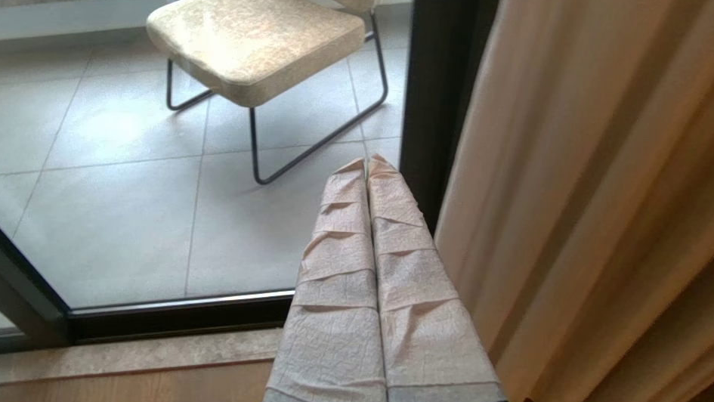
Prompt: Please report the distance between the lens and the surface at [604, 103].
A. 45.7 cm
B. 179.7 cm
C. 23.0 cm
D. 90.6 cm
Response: A

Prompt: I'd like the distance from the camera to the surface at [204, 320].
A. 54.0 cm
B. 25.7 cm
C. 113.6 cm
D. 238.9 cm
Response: C

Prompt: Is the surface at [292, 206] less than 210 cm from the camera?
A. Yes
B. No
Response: A

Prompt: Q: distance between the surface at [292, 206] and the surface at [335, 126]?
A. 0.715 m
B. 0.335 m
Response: B

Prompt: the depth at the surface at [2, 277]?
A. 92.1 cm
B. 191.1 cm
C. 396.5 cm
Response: A

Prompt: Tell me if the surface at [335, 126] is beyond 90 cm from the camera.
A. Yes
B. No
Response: A

